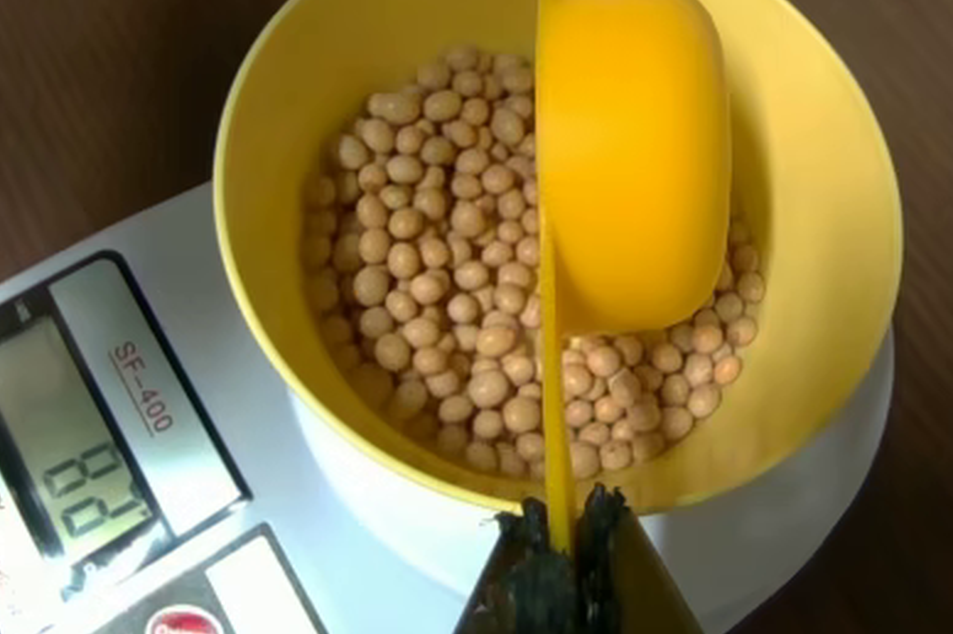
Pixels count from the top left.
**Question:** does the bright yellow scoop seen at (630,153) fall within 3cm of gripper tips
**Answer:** No.

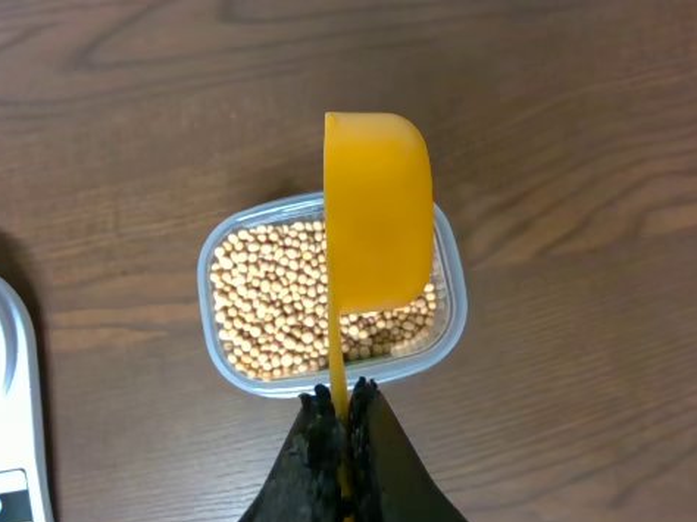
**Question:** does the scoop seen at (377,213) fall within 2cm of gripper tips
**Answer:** No.

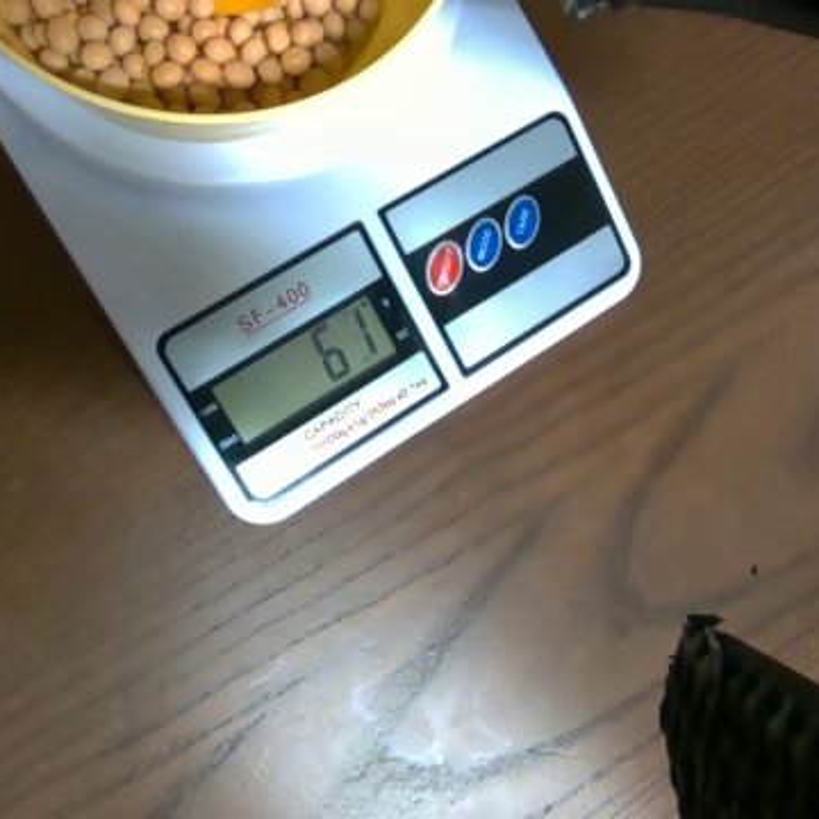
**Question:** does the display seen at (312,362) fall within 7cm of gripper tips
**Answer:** No.

